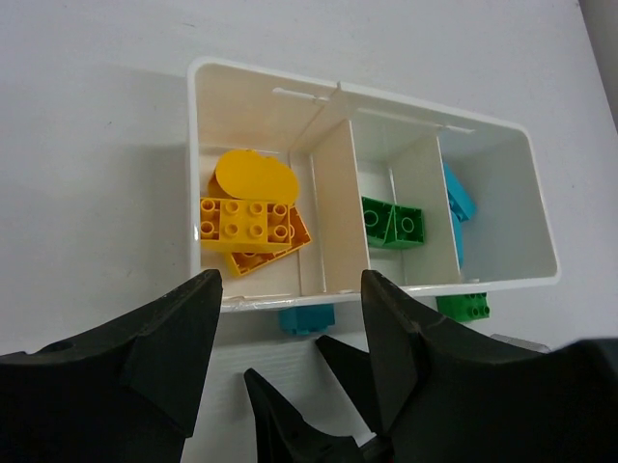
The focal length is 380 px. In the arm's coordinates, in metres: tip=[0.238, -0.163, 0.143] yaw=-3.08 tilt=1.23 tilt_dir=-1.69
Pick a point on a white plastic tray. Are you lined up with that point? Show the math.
White plastic tray: at (307, 124)
Going straight down, the gripper lands at: (257, 294)
Gap right in the picture ≈ 0.047 m
Gap up in the picture ≈ 0.135 m
Picture right, in the arm's axes = (cos(yaw), sin(yaw)) = (cos(-3.08), sin(-3.08)) = (-0.998, -0.062)
Picture up, in the arm's axes = (-sin(yaw), cos(yaw)) = (0.062, -0.998)
Move = gap right × picture right + gap up × picture up = 0.047 × (-0.998, -0.062) + 0.135 × (0.062, -0.998) = (-0.039, -0.138) m
Target = tip + move = (0.238, -0.163) + (-0.039, -0.138) = (0.199, -0.301) m
Distance to move = √((-0.039)² + (-0.138)²) = 0.143 m
Lined up (within 0.02 m)? 0.143 ≥ 0.02, so no
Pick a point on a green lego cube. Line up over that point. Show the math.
Green lego cube: at (407, 229)
Going straight down, the gripper lands at: (257, 294)
Gap right in the picture ≈ 0.149 m
Gap up in the picture ≈ 0.072 m
Picture right, in the arm's axes = (cos(yaw), sin(yaw)) = (cos(-3.08), sin(-3.08)) = (-0.998, -0.062)
Picture up, in the arm's axes = (-sin(yaw), cos(yaw)) = (0.062, -0.998)
Move = gap right × picture right + gap up × picture up = 0.149 × (-0.998, -0.062) + 0.072 × (0.062, -0.998) = (-0.144, -0.081) m
Target = tip + move = (0.238, -0.163) + (-0.144, -0.081) = (0.094, -0.244) m
Distance to move = √((-0.144)² + (-0.081)²) = 0.165 m
Lined up before the move (within 0.02 m)? 0.165 ≥ 0.02, so no
